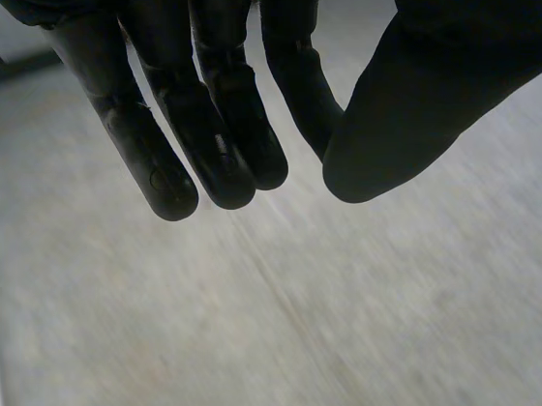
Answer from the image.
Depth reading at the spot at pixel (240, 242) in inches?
35.2 in
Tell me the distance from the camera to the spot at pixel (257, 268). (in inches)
33.7 in
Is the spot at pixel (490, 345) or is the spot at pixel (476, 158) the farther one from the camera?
the spot at pixel (476, 158)
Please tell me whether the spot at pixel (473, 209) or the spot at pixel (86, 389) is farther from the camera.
the spot at pixel (473, 209)
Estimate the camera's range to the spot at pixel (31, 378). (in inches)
29.2 in
